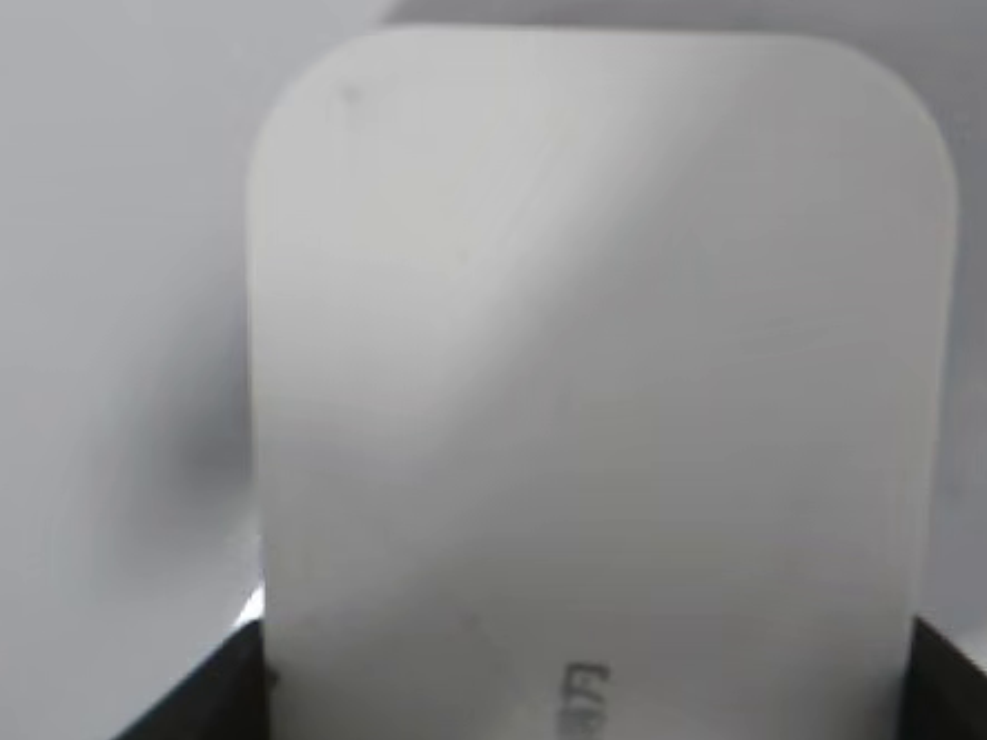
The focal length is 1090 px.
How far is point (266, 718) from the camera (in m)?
0.102
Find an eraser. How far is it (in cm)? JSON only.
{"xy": [591, 522], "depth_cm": 10.4}
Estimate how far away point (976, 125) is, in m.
0.123
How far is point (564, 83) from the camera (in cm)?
9.6
